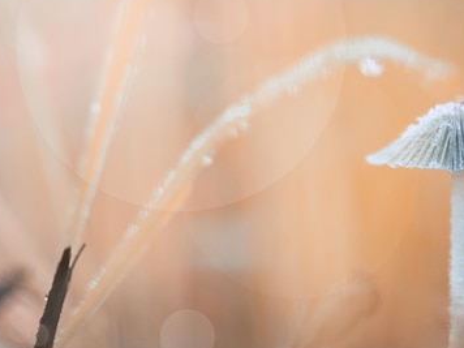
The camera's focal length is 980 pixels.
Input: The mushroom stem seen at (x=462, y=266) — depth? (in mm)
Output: 106 millimeters
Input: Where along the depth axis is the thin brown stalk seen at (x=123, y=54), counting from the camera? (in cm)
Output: 9.4 centimeters
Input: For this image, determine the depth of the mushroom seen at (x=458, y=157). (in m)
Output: 0.106 meters
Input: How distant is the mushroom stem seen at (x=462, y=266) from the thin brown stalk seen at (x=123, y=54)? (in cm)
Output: 4.2 centimeters
